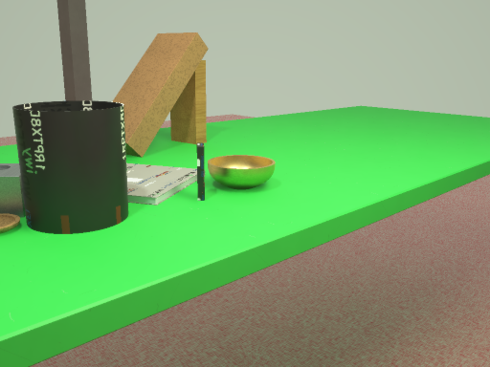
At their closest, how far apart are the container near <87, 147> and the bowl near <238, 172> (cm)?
~12.7 centimetres
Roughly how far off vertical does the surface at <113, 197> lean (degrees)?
~1°
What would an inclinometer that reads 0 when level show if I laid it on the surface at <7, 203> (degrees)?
~90°
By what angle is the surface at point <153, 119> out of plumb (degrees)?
~0°
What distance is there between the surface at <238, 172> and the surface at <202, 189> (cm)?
~5.5 centimetres
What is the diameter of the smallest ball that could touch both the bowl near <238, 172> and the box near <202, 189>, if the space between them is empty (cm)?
~2.4 centimetres
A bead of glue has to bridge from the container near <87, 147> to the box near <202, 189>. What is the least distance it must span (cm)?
~8.8 centimetres
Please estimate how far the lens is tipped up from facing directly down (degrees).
~75°
